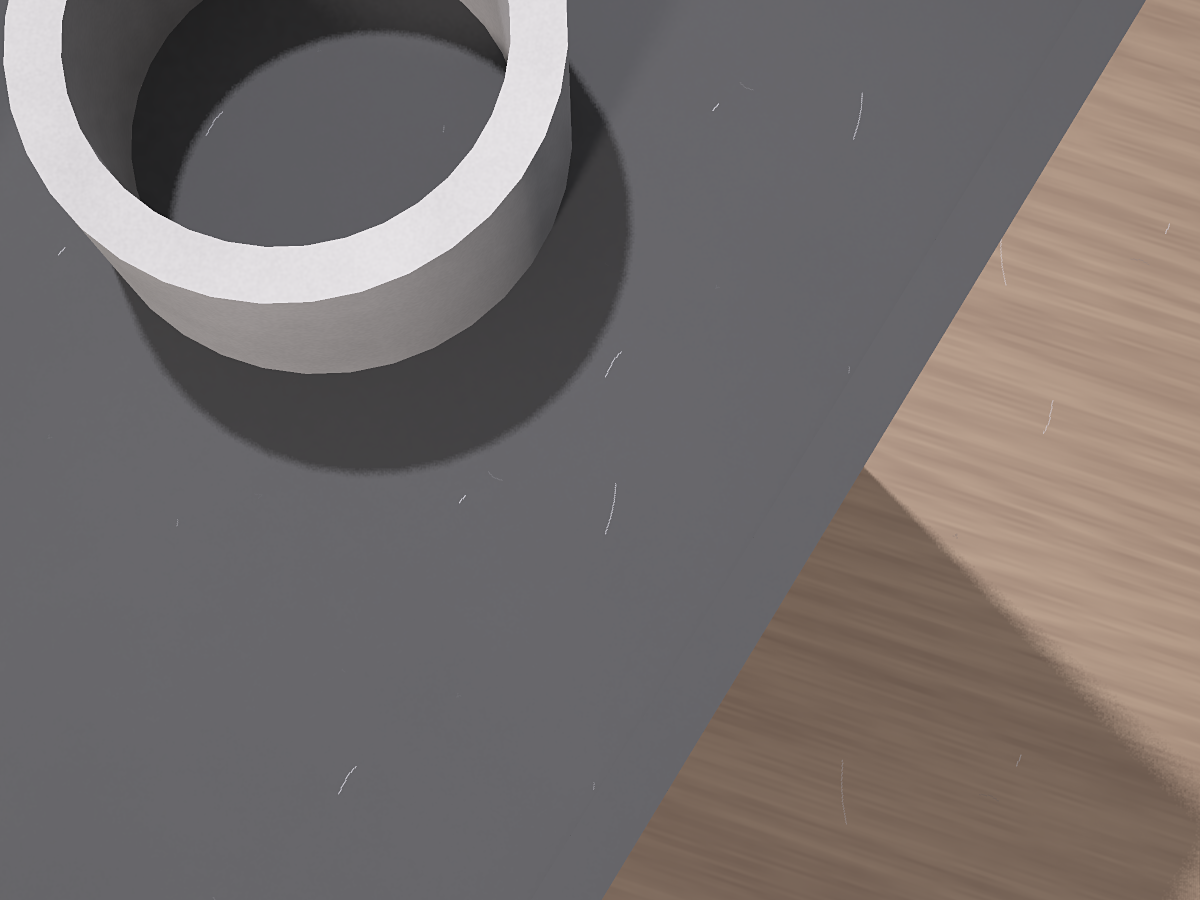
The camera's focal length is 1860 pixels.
What's the range from the camera to pixel column 541, row 146? Report lengths in centimeters. A rough figure will do. Return JSON.
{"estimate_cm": 31}
I'm trying to tell which is farther from the camera, pixel column 870, row 575 or pixel column 111, row 798. Return JSON.
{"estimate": "pixel column 870, row 575"}
How far away does pixel column 501, row 632 sit from the point where this was shot? Report lengths in centimeters. A rough figure will do. Return JSON.
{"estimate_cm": 34}
Pixel column 111, row 798 from pixel column 870, row 575, distance? Report lengths in centimeters. A rough figure will do. Return JSON.
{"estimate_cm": 63}
What's the z-distance of pixel column 975, row 288 from the camera? Report lengths in centimeters. A rough figure will do. Return JSON.
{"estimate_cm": 95}
